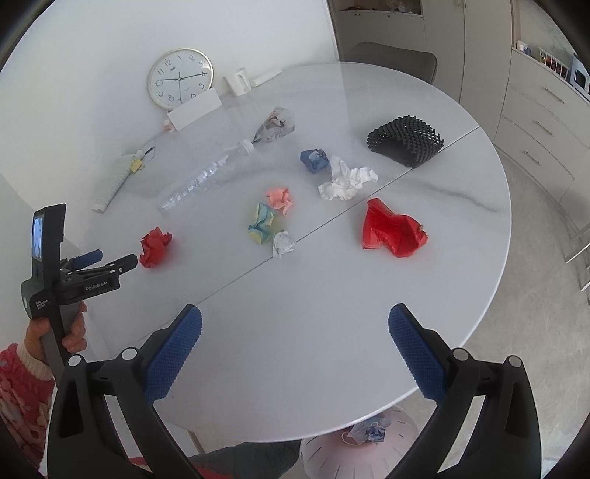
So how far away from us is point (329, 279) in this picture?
Point (329, 279) sits about 27.4 cm away.
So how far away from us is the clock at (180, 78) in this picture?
The clock at (180, 78) sits about 58.2 cm away.
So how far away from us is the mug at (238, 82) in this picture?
The mug at (238, 82) sits about 64.6 cm away.
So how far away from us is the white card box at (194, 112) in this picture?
The white card box at (194, 112) sits about 65.6 cm away.
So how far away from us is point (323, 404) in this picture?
Point (323, 404) sits about 19.9 cm away.
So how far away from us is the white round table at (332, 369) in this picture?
The white round table at (332, 369) sits about 21.8 cm away.
